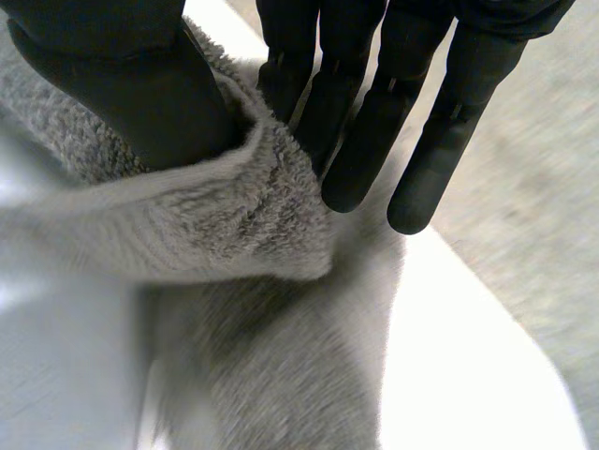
Input: If you stretched a string from pixel (535, 345) straight to pixel (519, 248), how long would it be (millimetres)? Leave out the unit.
Output: 153
Input: Taking 300 mm as the threshold, is pixel (550, 205) beyond it from the camera?
Output: Yes
Input: Could you estimate how far pixel (597, 232) is from the camera (millimetres)? Leave out the unit.
Output: 504
Input: How far is pixel (550, 205) away from pixel (567, 103) (millimetres)? Leave out the unit.
Output: 139
Input: How far away from the viewer does pixel (519, 248) sit (millimetres)? Leave out the unit.
Output: 551
